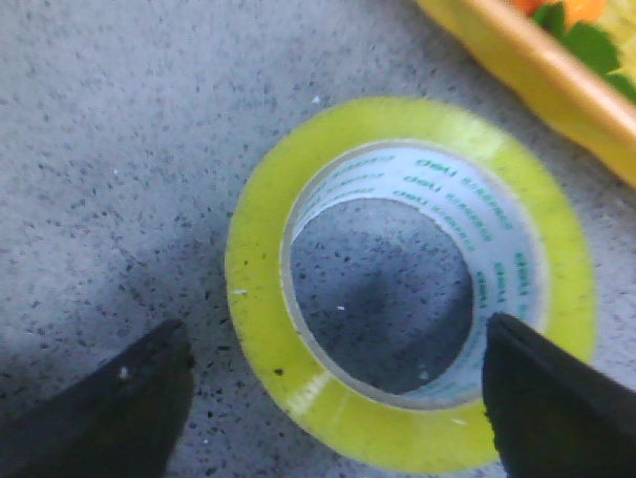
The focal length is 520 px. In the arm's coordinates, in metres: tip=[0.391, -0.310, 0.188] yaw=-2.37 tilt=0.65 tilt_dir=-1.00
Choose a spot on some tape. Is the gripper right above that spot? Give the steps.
Tape: pixel (425, 154)
Going straight down, the gripper lands at: (323, 378)
Offset right in the picture ≈ 0.032 m
Offset up in the picture ≈ 0.068 m
Picture right, in the arm's axes = (cos(yaw), sin(yaw)) = (cos(-2.37), sin(-2.37)) = (-0.717, -0.697)
Picture up, in the arm's axes = (-sin(yaw), cos(yaw)) = (0.697, -0.717)
Move = offset right * picture right + offset up * picture up = 0.032 * (-0.717, -0.697) + 0.068 * (0.697, -0.717) = (0.024, -0.071) m
New position = tip + move = (0.391, -0.310) + (0.024, -0.071) = (0.415, -0.381) m
Distance to move = sqrt(0.024^2 + (-0.071)^2) = 0.075 m
Lined up (within 0.02 m)? 0.075 >= 0.02, so no
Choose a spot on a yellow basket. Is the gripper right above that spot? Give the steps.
Yellow basket: pixel (570, 97)
Going straight down, the gripper lands at: (323, 378)
Offset right in the picture ≈ 0.077 m
Offset up in the picture ≈ 0.089 m
Picture right, in the arm's axes = (cos(yaw), sin(yaw)) = (cos(-2.37), sin(-2.37)) = (-0.717, -0.697)
Picture up, in the arm's axes = (-sin(yaw), cos(yaw)) = (0.697, -0.717)
Move = offset right * picture right + offset up * picture up = 0.077 * (-0.717, -0.697) + 0.089 * (0.697, -0.717) = (0.007, -0.117) m
New position = tip + move = (0.391, -0.310) + (0.007, -0.117) = (0.398, -0.427) m
Distance to move = sqrt(0.007^2 + (-0.117)^2) = 0.117 m
Lined up (within 0.02 m)? 0.117 >= 0.02, so no
